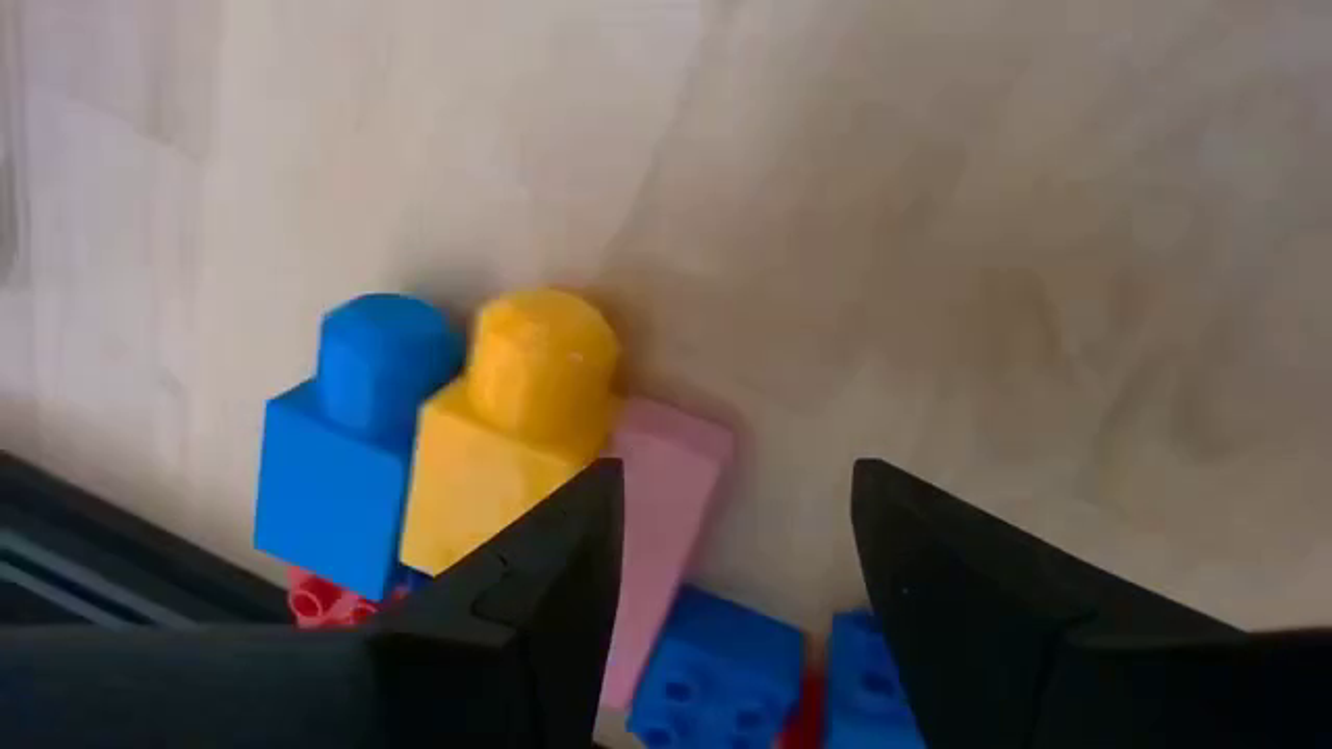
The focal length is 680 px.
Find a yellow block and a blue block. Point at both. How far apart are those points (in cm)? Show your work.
Yellow block: pixel (517, 425), depth ≈ 12.0 cm
Blue block: pixel (350, 452), depth ≈ 12.7 cm
Gap across the image ≈ 3.4 cm
Depth gap = 12.7 - 12.0 = 0.7 cm
Straight-line distance = sqrt(gap across the image^2 + depth gap^2) = sqrt(3.4^2 + 0.7^2) = 3.5 cm
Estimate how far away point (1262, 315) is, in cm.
11.3
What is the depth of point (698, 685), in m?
0.147
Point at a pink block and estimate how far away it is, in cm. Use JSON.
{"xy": [671, 500], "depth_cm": 13.4}
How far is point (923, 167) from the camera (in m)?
0.115
